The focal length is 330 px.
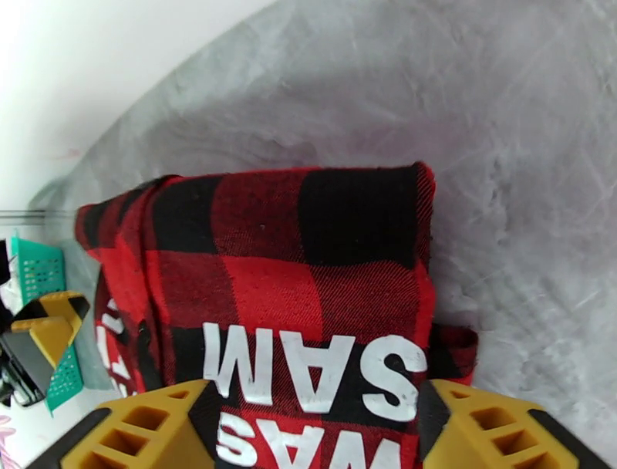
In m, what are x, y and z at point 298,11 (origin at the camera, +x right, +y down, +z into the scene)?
(-0.013, -0.151, 0.177)

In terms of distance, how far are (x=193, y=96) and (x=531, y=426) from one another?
281 mm

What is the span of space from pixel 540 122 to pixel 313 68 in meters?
0.128

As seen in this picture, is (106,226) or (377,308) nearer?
(377,308)

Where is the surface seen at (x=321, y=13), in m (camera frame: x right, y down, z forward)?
(0.002, -0.141, 0.168)

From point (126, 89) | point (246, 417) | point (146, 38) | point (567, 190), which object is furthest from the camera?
point (126, 89)

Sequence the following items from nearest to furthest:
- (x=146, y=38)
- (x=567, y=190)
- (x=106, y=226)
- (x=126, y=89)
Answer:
1. (x=567, y=190)
2. (x=106, y=226)
3. (x=146, y=38)
4. (x=126, y=89)

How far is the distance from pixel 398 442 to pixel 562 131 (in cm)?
15.4

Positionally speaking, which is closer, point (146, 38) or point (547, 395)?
point (547, 395)

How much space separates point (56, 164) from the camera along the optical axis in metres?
0.368

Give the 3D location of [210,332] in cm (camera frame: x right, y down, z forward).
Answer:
(-5.0, 4.4, 13.9)

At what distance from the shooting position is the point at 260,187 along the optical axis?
12.2 centimetres

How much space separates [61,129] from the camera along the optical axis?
0.914ft

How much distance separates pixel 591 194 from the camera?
0.103 meters

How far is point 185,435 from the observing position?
0.063m

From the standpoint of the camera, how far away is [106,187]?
12.54 inches

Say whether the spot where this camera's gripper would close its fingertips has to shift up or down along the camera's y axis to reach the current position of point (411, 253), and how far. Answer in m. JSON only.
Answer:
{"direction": "up", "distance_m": 0.043}

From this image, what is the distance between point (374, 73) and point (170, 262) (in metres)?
0.139

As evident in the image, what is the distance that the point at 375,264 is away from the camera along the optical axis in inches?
4.41

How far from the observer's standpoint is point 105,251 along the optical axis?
0.523ft

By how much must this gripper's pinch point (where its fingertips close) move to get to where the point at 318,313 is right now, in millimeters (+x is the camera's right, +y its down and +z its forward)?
(-2, -20, 32)

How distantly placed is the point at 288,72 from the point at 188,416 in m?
0.186

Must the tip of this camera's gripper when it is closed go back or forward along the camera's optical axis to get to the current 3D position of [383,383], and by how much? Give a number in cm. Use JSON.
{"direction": "forward", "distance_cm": 2.6}

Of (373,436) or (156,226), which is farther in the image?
(156,226)

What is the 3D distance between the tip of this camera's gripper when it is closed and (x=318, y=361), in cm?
3.5

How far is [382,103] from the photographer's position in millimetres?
153

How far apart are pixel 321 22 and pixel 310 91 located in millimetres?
50
